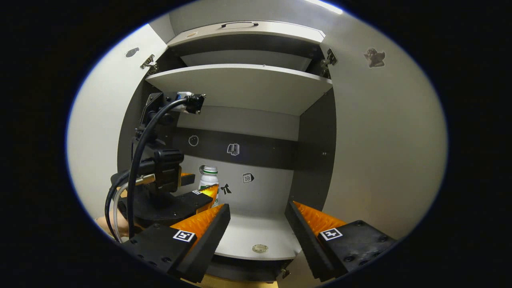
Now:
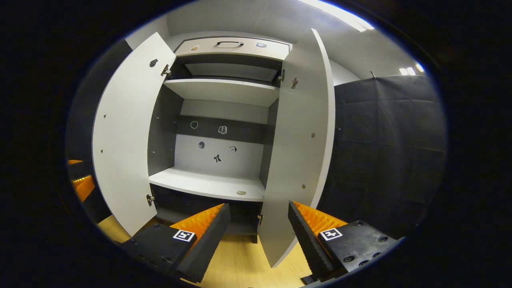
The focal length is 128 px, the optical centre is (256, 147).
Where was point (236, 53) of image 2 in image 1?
[249, 32]
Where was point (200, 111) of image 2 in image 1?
[201, 122]
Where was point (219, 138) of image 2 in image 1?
[228, 161]
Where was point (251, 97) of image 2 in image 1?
[277, 97]
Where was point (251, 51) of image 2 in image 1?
[272, 30]
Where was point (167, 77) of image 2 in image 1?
[151, 71]
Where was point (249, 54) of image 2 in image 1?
[269, 32]
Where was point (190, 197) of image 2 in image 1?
hidden
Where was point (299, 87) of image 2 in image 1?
[389, 65]
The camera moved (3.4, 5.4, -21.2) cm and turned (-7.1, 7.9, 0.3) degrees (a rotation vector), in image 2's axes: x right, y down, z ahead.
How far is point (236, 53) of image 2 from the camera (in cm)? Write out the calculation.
Match in image 1: (249, 32)
Lens distortion: too large to triangulate
Depth ≈ 36.3 cm
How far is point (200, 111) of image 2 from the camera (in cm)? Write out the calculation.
Match in image 1: (201, 122)
Lens distortion: too large to triangulate
Depth ≈ 59.5 cm
